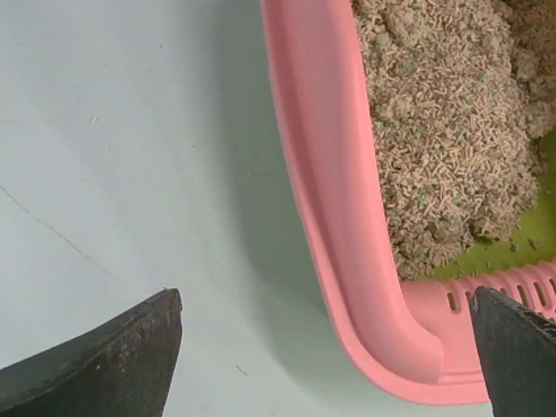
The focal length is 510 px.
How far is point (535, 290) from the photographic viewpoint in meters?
0.306

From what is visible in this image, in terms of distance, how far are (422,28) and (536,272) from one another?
0.206 m

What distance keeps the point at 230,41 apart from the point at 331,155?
0.184 m

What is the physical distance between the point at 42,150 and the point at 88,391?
1.077ft

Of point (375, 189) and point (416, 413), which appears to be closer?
point (375, 189)

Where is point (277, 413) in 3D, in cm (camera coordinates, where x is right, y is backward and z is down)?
(0.0, -35.5, 14.4)

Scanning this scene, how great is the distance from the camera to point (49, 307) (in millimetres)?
360

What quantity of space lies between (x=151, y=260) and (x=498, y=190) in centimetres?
26.8

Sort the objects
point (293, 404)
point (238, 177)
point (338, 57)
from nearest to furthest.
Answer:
1. point (338, 57)
2. point (293, 404)
3. point (238, 177)

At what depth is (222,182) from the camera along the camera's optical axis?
0.392 metres

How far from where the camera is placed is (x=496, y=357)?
121mm

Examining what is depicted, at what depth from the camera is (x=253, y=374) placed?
1.182 ft

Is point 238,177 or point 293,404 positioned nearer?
point 293,404

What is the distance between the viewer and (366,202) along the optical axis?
27.5cm

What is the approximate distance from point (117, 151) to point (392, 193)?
206 mm

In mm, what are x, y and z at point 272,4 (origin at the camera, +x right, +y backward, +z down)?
(-3, -337, -130)

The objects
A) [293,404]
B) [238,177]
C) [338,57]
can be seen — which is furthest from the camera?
[238,177]

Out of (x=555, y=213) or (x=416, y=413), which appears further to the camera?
(x=555, y=213)

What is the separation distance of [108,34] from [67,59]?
3.6 cm

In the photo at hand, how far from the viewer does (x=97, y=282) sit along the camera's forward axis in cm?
36.7

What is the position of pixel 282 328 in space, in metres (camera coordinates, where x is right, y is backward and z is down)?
(0.004, -0.369, 0.087)

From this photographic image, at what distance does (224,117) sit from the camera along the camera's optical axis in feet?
1.330

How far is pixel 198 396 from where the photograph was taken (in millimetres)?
354
